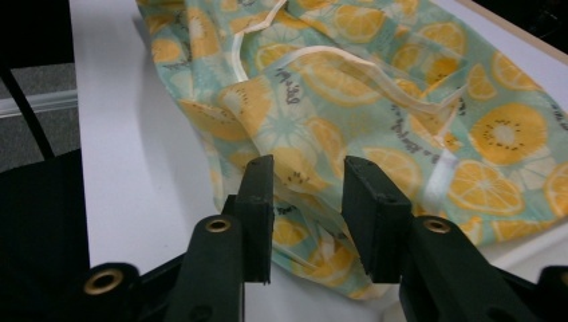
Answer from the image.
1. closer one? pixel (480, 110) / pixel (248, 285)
Pixel (248, 285)
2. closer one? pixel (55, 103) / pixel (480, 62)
Pixel (480, 62)
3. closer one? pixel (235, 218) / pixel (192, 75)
Pixel (235, 218)
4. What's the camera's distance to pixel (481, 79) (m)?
~0.236 metres
